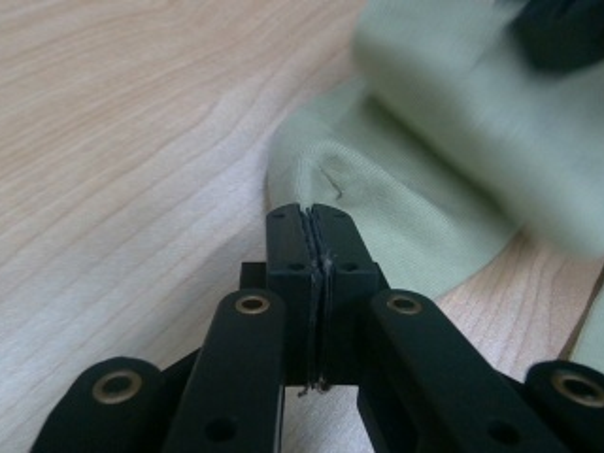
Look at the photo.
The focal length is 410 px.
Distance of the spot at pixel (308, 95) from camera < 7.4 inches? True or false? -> true
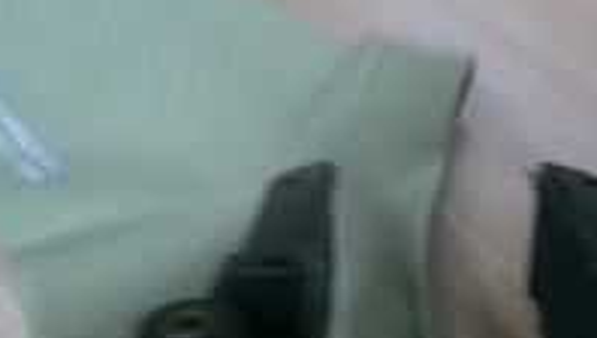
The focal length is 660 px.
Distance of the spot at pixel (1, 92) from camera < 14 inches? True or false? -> true
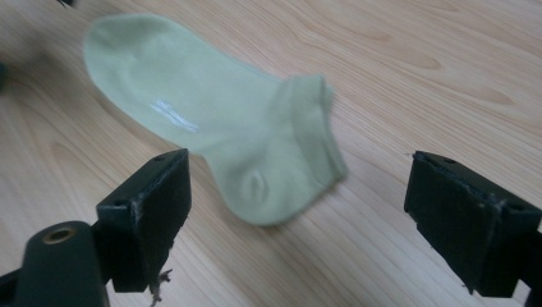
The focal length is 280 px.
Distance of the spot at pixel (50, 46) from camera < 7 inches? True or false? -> false
